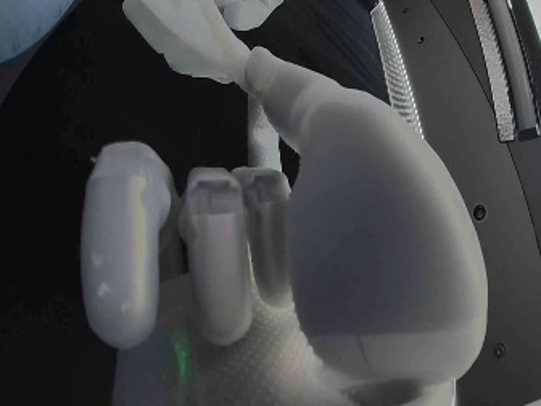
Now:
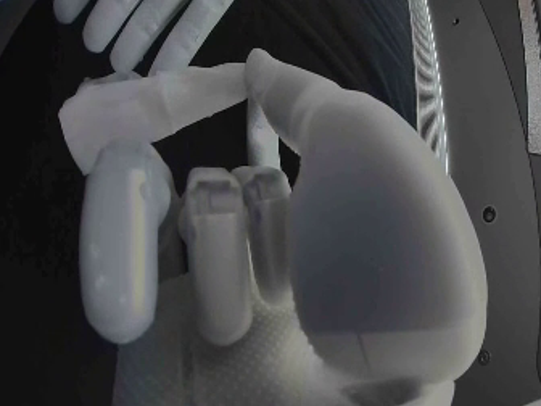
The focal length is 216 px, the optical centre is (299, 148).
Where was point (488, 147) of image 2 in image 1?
[468, 150]
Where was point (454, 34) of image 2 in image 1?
[421, 52]
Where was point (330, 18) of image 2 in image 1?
[303, 60]
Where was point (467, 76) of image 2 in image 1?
[438, 89]
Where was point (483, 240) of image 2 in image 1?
[478, 239]
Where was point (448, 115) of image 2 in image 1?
[425, 129]
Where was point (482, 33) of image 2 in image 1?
[447, 45]
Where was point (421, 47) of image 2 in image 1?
[391, 72]
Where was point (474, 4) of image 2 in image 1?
[436, 19]
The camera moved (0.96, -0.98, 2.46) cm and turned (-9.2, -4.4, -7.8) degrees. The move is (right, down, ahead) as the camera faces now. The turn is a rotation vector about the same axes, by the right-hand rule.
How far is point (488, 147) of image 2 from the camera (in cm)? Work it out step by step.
Same point in image 1: (468, 150)
Lens distortion: too large to triangulate
Depth ≈ 106.4 cm
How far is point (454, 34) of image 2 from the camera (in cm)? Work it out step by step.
Same point in image 1: (421, 52)
Lens distortion: too large to triangulate
Depth ≈ 149.8 cm
